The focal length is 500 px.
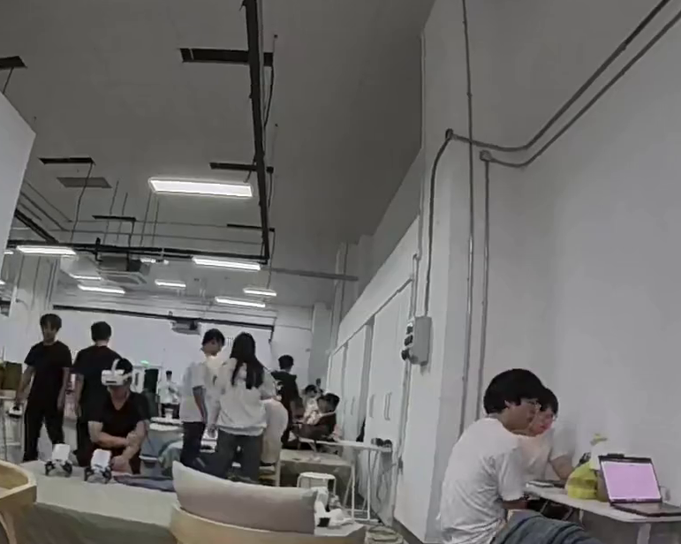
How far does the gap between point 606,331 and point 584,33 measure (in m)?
2.155

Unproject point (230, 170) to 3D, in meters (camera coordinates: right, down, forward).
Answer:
(-1.978, -1.922, 9.088)

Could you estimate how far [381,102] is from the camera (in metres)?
6.869

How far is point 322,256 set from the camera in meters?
8.887

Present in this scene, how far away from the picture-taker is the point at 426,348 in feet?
13.023

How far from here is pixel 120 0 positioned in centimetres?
497.5

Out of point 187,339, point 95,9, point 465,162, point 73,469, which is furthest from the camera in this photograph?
point 187,339

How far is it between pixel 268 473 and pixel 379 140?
17.466 feet

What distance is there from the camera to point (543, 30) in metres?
3.819

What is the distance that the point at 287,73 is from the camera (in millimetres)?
6407

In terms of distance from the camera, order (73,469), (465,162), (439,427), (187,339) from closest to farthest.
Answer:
1. (73,469)
2. (439,427)
3. (465,162)
4. (187,339)

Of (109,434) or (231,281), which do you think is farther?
(231,281)

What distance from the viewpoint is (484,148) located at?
412.2 cm

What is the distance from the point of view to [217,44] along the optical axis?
19.291 feet

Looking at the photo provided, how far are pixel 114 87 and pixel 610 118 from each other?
6401mm

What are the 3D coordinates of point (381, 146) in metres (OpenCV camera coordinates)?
(0.651, -2.002, 7.870)

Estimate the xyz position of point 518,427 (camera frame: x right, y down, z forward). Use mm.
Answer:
(752, 623, 1948)

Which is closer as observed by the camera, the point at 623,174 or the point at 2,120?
the point at 623,174

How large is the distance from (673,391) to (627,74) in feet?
6.215

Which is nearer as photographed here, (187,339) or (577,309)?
(577,309)

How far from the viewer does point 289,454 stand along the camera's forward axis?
16.997 ft

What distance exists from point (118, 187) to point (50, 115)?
2349mm

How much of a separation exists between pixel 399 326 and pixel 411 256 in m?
0.727
